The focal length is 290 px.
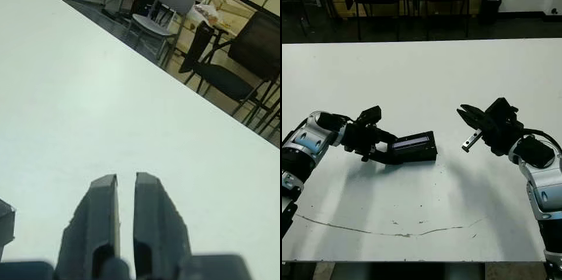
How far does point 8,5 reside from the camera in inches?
23.61

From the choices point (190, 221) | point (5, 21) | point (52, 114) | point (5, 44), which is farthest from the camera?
point (5, 21)

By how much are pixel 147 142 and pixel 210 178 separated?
0.095m

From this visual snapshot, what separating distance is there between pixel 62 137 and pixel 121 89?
20.0 cm

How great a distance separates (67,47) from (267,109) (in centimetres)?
236.2

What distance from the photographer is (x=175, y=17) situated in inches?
124.16

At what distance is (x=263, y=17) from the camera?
2656 millimetres

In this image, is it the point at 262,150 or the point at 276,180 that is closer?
the point at 276,180

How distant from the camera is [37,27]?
0.568 meters

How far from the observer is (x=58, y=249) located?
203 mm

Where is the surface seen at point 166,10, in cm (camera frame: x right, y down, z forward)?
(27.0, -131.1, 329.3)

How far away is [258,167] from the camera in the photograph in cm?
47.1

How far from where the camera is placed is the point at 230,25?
3.005 m

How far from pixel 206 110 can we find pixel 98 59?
0.226m

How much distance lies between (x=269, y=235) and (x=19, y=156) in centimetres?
28.9

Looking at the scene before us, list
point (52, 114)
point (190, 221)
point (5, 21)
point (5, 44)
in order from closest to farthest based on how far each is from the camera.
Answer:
point (190, 221), point (52, 114), point (5, 44), point (5, 21)

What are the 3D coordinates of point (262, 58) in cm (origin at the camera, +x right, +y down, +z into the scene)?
(99.1, -64.5, 256.2)

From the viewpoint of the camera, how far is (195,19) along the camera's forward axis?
2.873 metres

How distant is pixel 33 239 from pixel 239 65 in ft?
9.190

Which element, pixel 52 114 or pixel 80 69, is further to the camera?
pixel 80 69

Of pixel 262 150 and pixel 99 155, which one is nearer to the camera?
pixel 99 155

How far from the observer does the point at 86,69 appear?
504mm

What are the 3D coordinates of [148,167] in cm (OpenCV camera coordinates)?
(1.0, 3.3, 34.2)
